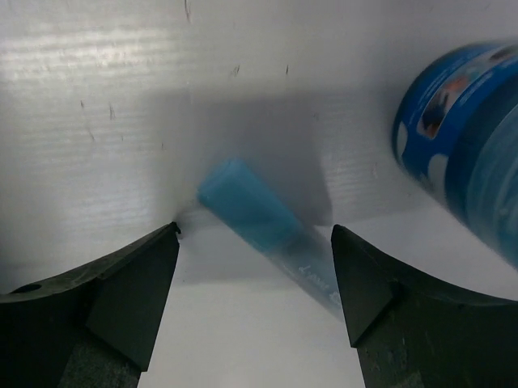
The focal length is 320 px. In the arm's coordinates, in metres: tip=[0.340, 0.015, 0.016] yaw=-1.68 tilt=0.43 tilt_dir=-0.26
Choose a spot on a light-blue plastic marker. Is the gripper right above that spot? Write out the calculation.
Light-blue plastic marker: pixel (261, 219)
Spot straight below the gripper: (253, 232)
Gap right in the picture ≈ 0.003 m
Gap up in the picture ≈ 0.014 m
Picture right, in the arm's axes = (cos(yaw), sin(yaw)) = (cos(-1.68), sin(-1.68)) = (-0.109, -0.994)
Picture up, in the arm's axes = (-sin(yaw), cos(yaw)) = (0.994, -0.109)
Move = gap right · picture right + gap up · picture up = 0.003 · (-0.109, -0.994) + 0.014 · (0.994, -0.109) = (0.014, -0.005) m
Goal = tip + move = (0.340, 0.015) + (0.014, -0.005) = (0.354, 0.010) m
Length of the move = √(0.014² + (-0.005)²) = 0.015 m
Lined up (within 0.02 m)? 0.015 < 0.02, so yes
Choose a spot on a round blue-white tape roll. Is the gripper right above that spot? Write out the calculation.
Round blue-white tape roll: pixel (469, 145)
Spot straight below the gripper: (253, 232)
Gap right in the picture ≈ 0.062 m
Gap up in the picture ≈ 0.054 m
Picture right, in the arm's axes = (cos(yaw), sin(yaw)) = (cos(-1.68), sin(-1.68)) = (-0.109, -0.994)
Picture up, in the arm's axes = (-sin(yaw), cos(yaw)) = (0.994, -0.109)
Move = gap right · picture right + gap up · picture up = 0.062 · (-0.109, -0.994) + 0.054 · (0.994, -0.109) = (0.047, -0.068) m
Goal = tip + move = (0.340, 0.015) + (0.047, -0.068) = (0.387, -0.053) m
Length of the move = √(0.047² + (-0.068)²) = 0.083 m
Lined up (within 0.02 m)? 0.083 ≥ 0.02, so no
